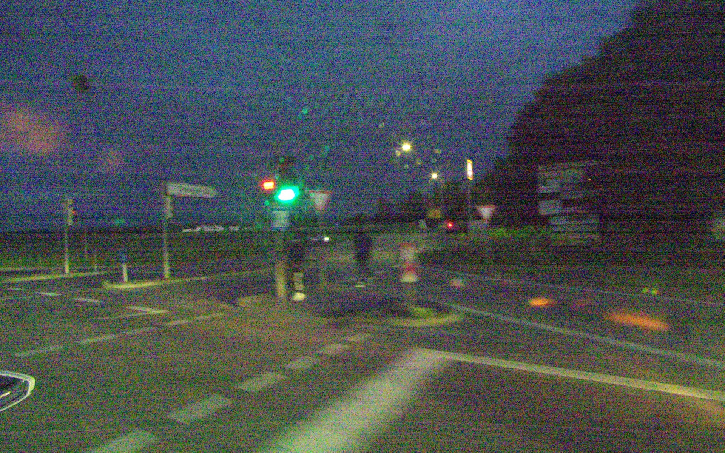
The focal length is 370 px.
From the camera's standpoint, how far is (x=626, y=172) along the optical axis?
18.6 metres

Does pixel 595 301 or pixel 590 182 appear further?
pixel 590 182

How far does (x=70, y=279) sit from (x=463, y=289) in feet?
53.3

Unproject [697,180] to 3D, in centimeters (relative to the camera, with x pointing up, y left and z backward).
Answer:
(226, -1479, -1641)

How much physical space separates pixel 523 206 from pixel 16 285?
25.9 meters

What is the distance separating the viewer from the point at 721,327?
6.08 meters

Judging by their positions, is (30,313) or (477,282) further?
(477,282)

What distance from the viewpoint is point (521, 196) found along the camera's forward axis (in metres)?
29.8

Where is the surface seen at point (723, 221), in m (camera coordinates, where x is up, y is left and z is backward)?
(0.52, -16.37, -16.83)

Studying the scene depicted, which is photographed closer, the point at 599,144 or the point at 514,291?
the point at 514,291

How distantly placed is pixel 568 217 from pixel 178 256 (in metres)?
27.7

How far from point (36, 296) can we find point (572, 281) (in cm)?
1610

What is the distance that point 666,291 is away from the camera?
9267 millimetres

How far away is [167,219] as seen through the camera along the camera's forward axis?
1478 centimetres

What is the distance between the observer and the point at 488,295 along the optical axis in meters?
9.67

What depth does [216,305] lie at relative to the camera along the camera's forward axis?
908cm

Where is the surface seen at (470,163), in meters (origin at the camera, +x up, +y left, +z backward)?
(9.12, -14.54, -50.05)

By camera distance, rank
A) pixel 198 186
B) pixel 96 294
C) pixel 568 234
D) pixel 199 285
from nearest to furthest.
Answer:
pixel 96 294
pixel 199 285
pixel 198 186
pixel 568 234

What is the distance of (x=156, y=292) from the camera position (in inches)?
457

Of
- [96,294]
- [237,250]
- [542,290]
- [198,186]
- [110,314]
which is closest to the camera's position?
[110,314]

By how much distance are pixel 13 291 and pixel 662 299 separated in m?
18.7

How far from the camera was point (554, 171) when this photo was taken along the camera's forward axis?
2331 centimetres

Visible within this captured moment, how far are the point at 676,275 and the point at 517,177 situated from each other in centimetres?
1292
